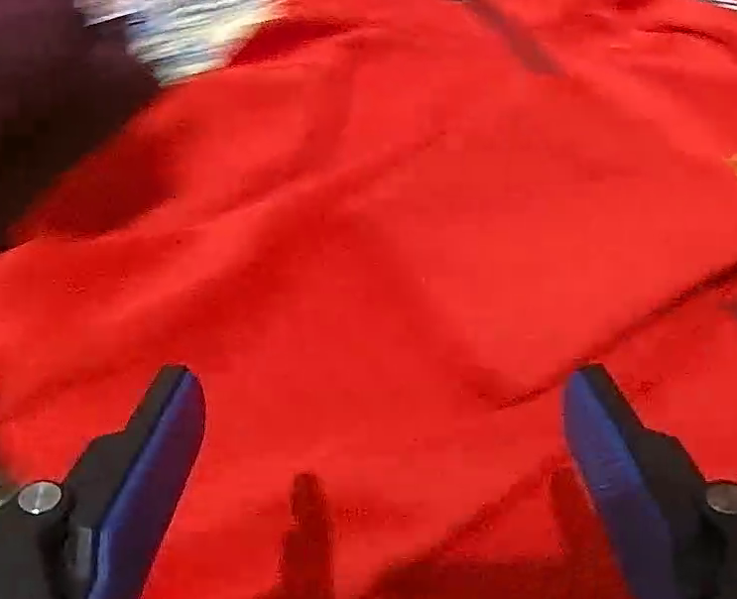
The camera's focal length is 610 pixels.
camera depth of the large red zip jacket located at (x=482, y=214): 23.1 centimetres
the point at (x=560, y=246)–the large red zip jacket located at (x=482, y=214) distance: 3.3 centimetres
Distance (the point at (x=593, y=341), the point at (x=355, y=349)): 8.2 centimetres
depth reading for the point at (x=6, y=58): 16.9 centimetres
